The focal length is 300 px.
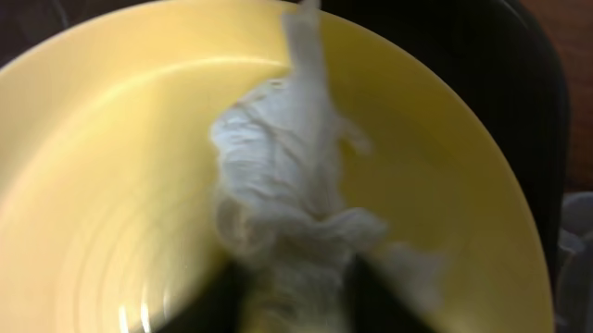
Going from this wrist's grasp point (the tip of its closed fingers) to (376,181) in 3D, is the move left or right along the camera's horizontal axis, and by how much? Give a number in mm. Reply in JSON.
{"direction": "right", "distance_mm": 29}

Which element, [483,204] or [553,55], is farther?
[553,55]

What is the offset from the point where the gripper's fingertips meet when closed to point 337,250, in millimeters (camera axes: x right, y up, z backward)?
(14, 8, 0)

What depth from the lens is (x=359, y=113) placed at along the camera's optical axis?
0.100 m

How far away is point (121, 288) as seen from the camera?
0.320 ft

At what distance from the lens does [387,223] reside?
0.333 ft

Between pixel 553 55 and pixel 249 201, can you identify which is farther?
pixel 553 55

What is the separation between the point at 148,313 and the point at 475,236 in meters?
0.111

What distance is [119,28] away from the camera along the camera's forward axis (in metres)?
0.089

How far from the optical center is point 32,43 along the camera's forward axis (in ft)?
0.338

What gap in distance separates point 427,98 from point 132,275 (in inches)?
4.40

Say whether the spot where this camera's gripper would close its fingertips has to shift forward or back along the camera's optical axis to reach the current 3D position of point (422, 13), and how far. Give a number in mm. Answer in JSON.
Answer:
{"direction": "forward", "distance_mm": 20}

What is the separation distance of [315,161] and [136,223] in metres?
0.063

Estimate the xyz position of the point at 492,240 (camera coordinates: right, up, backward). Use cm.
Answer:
(6.6, -2.5, -9.8)

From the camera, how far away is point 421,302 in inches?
3.88

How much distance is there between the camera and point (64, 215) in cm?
9.7

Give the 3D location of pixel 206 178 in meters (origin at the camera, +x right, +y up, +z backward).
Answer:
(-0.028, -0.004, -0.097)

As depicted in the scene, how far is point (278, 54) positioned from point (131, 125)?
0.179ft

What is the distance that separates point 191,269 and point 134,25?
0.260ft

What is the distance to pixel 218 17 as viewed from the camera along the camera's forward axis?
93 mm

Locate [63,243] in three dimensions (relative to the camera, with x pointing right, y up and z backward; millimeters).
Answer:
(-75, -26, -97)

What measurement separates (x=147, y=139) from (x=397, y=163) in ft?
0.279

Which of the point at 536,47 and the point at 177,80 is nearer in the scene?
the point at 177,80

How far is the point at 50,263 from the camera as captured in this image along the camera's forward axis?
96mm

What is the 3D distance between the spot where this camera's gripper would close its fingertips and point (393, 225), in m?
0.037
